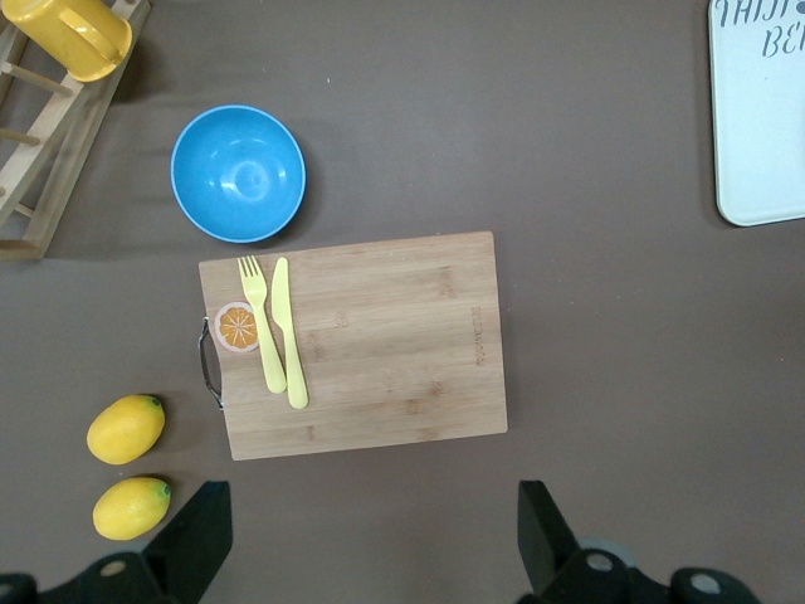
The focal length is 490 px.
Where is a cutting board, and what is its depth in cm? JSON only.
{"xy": [398, 317], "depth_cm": 55.3}
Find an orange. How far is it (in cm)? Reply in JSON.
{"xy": [235, 327], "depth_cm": 54.6}
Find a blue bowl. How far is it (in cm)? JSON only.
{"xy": [235, 162], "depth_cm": 52.2}
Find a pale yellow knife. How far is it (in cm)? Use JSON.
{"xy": [281, 286], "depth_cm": 54.2}
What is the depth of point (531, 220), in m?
0.56
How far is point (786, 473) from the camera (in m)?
0.61
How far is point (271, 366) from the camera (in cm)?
55.2
